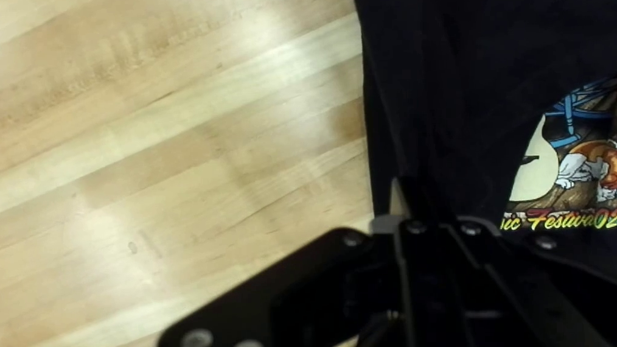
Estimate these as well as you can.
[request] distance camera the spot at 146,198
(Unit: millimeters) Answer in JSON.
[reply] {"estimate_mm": 334}
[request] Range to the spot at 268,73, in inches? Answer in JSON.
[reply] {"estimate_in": 12.0}
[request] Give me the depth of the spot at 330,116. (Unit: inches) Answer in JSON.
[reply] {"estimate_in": 12.1}
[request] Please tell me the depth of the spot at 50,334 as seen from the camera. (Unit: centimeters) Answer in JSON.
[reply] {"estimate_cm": 36.9}
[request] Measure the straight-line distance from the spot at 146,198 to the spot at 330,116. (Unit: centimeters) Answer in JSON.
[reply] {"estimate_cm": 14.7}
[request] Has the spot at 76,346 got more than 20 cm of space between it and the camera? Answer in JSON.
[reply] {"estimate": true}
